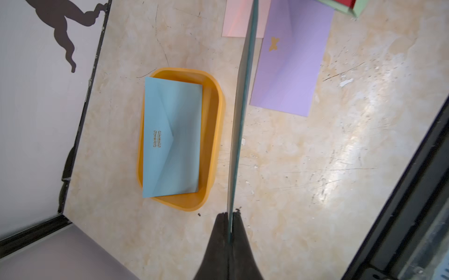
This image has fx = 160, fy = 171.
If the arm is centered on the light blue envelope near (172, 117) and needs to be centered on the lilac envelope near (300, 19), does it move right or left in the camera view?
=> Right.
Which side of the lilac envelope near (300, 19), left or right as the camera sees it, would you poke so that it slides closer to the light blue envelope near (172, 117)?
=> Right.
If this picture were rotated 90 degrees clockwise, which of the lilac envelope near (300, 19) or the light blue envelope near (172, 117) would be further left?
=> The light blue envelope.
